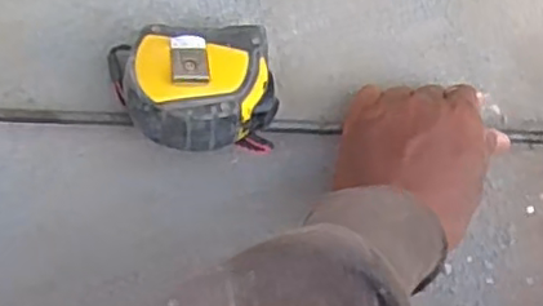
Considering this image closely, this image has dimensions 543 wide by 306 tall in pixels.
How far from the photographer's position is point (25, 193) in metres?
0.428

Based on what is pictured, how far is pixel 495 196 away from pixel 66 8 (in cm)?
27.7

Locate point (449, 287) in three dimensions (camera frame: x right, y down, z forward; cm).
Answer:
(10.6, 8.0, 47.0)

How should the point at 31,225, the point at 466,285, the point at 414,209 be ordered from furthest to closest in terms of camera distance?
1. the point at 466,285
2. the point at 31,225
3. the point at 414,209

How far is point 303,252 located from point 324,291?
18 mm

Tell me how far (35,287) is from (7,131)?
0.288 feet

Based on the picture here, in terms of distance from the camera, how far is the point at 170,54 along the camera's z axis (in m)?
0.405

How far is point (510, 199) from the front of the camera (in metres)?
0.479

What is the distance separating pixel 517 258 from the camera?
47.9 centimetres

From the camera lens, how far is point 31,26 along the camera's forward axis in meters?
0.435

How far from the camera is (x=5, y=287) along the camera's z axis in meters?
0.423

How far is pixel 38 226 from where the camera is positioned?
42.7cm

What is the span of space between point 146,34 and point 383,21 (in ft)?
0.478

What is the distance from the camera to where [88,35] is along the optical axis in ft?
1.441

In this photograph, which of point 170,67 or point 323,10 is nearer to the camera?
point 170,67

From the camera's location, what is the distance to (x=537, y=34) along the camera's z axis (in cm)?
49.2

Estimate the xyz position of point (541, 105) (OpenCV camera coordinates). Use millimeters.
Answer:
(165, -29, 486)

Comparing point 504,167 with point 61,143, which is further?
point 504,167

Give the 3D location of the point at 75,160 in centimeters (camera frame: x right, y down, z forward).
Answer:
(-10.9, 0.4, 43.1)

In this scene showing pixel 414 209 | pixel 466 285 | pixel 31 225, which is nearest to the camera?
pixel 414 209

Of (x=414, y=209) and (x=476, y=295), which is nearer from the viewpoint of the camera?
(x=414, y=209)

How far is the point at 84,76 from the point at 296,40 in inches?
4.91

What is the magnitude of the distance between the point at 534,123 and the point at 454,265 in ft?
0.328
